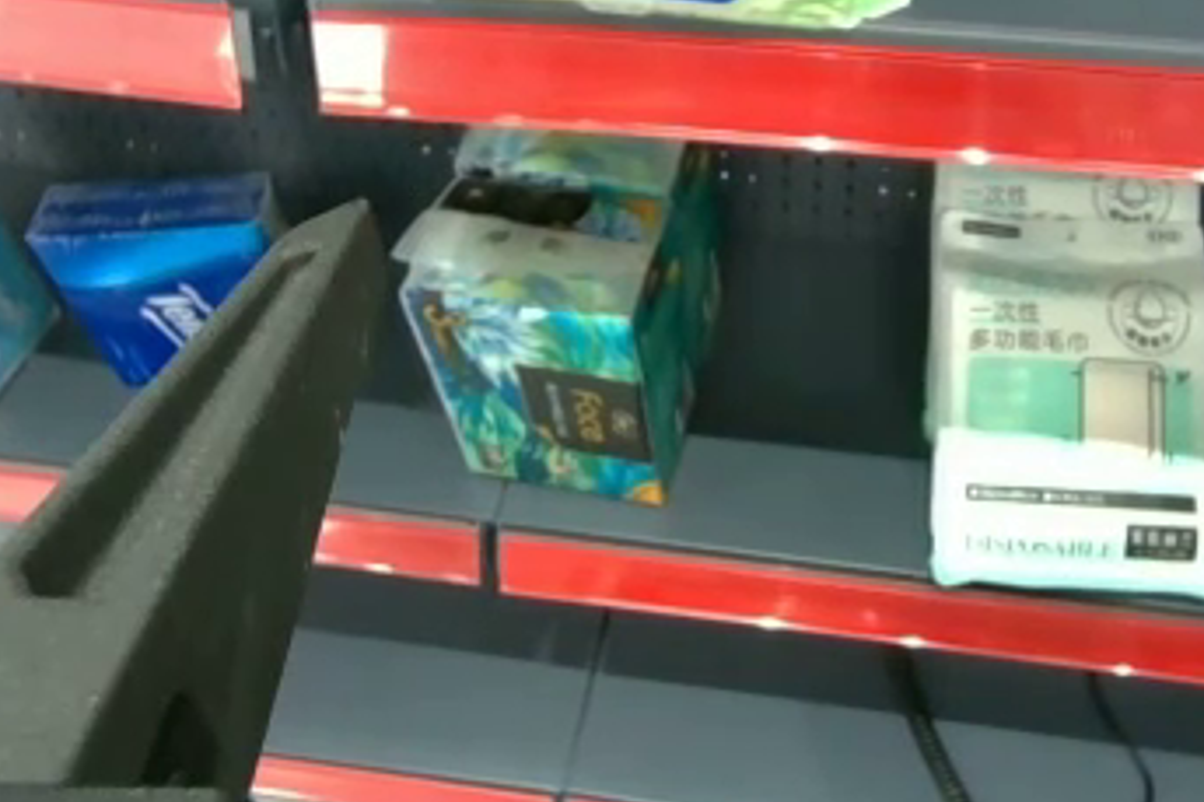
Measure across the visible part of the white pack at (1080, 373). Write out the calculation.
Real span: about 22.0 cm
Opposite edges: (1078, 584), (1083, 220)
Span in pixels = sqrt((1083 - 1078)^2 + (584 - 220)^2) = 364 px
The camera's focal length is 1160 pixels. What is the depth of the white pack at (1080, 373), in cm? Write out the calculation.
Distance = focal length * real span / span in pixels = 1160 * 22.0 / 364 = 70.1 cm
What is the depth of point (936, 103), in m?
0.41
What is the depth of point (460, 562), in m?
0.70
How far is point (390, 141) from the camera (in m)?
0.75
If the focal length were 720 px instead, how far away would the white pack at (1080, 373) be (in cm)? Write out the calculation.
Distance = focal length * real span / span in pixels = 720 * 22.0 / 364 = 43.5 cm
